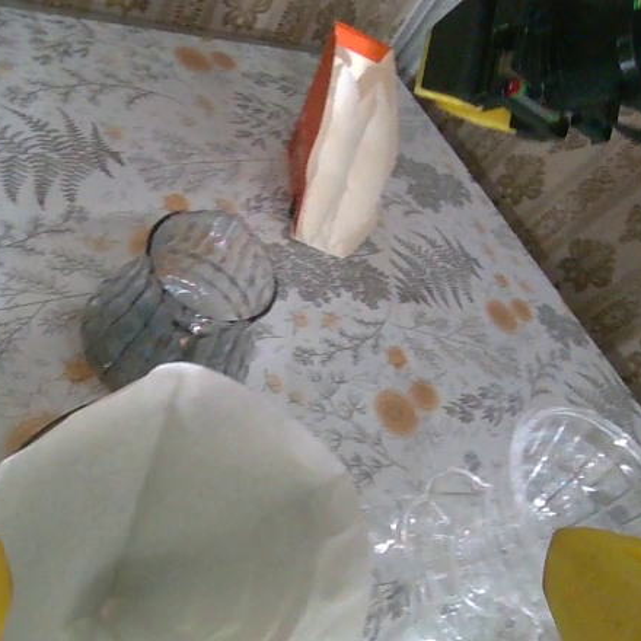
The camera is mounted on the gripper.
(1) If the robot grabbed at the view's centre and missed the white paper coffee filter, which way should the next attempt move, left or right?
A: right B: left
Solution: B
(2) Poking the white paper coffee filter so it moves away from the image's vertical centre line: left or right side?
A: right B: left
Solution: A
